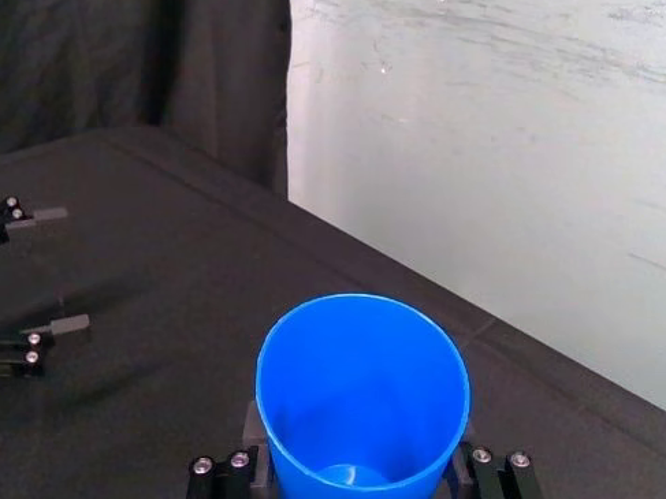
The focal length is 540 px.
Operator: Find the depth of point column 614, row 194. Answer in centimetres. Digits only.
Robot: 60
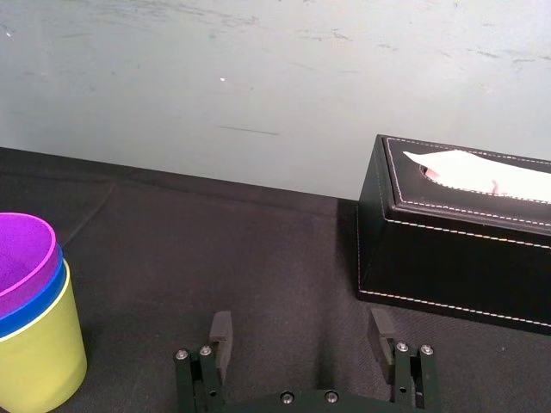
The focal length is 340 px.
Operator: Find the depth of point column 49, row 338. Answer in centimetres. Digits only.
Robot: 16
